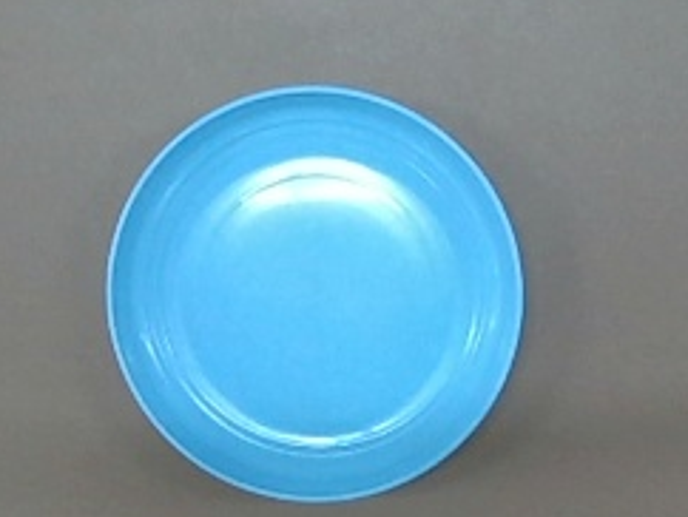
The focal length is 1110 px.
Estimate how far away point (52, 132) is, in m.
0.54
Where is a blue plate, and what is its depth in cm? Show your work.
Location: (311, 271)
Opposite edges: (315, 86), (315, 501)
Apparent size = 501 − 86 = 415 px
Actual size ≈ 19.7 cm
Distance = focal length × actual size ÷ apparent size = 1110 × 19.7 ÷ 415 = 52.7 cm
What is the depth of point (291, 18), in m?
0.53
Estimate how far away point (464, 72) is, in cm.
52.7
